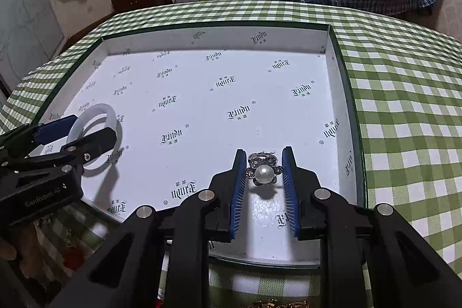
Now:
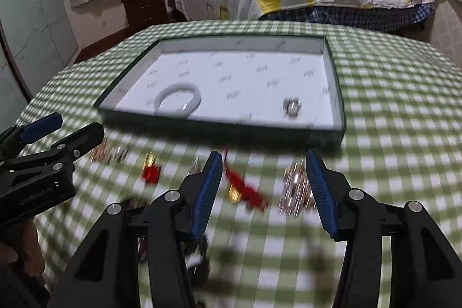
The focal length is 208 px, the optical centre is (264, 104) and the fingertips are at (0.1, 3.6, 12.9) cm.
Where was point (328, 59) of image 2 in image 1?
[334, 58]
